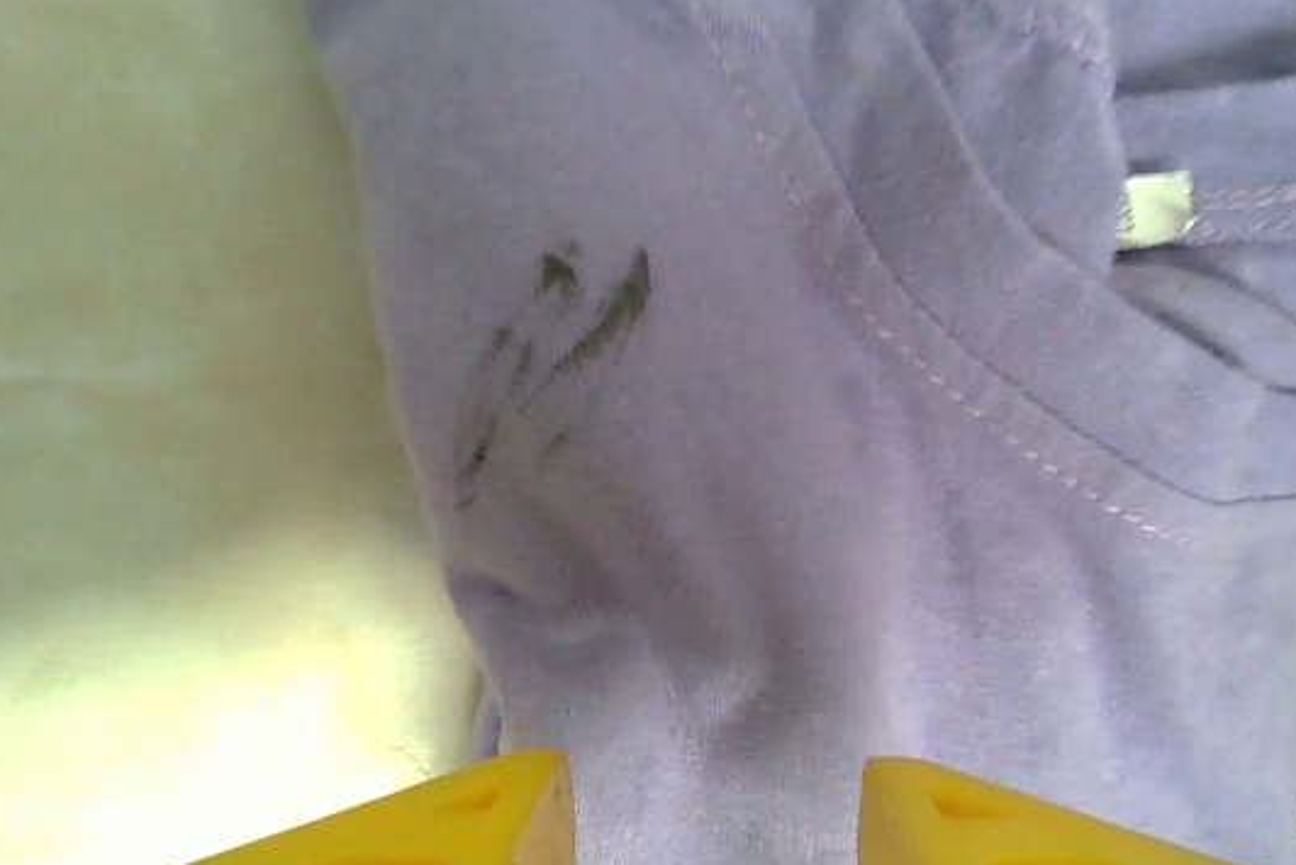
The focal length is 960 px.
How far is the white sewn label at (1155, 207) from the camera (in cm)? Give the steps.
Real span: about 1.1 cm
Edges: (1152, 176), (1159, 244)
Apparent span = sqrt((1159 - 1152)^2 + (244 - 176)^2) = 68 px
Distance = focal length * real span / apparent span = 960 * 1.1 / 68 = 15.5 cm
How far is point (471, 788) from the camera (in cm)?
8.2
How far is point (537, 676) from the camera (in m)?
0.12
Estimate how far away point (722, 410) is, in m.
0.13
